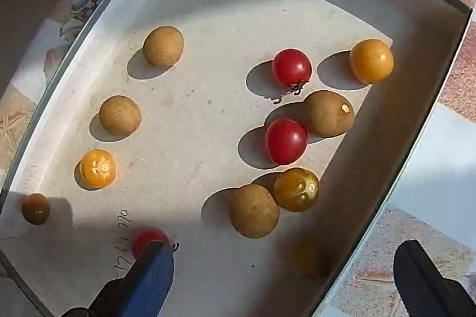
Q1. From what you can see, is the red tomato seen at (286, 138) too wide to fit between fingers opened to 4.9 centimetres? Format: JSON
A1. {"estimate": false}

Q2. The spot occupied by the red tomato seen at (286, 138) is where the brown fruit seen at (330, 113) needs to end up; what move in the camera's left/right, up/down and forward/back directions gets it there? [cm] Positive means right and down and forward. Format: JSON
A2. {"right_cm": -2.2, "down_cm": 1.2, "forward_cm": 0.6}

Q3. is a 1.4 centimetres opening between the fingers too small for the brown fruit seen at (330, 113)? Format: JSON
A3. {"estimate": true}

